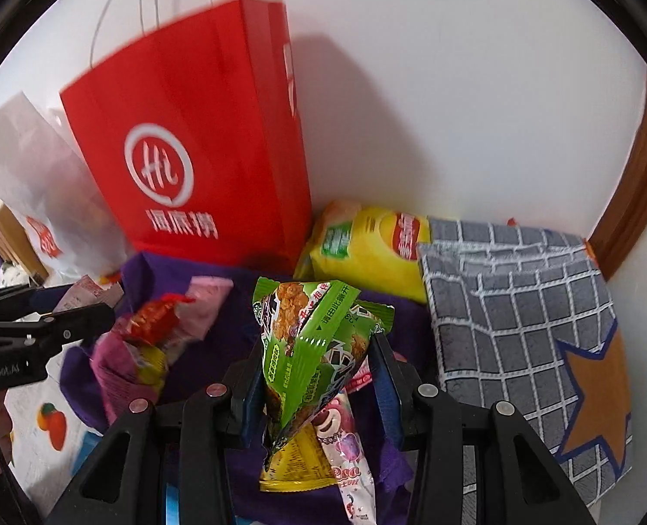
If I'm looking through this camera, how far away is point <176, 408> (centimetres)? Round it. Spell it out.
seven centimetres
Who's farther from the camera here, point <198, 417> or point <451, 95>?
point <451, 95>
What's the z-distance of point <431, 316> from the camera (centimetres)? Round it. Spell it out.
nineteen centimetres
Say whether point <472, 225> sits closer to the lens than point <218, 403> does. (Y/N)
N
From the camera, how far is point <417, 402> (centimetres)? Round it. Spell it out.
seven centimetres
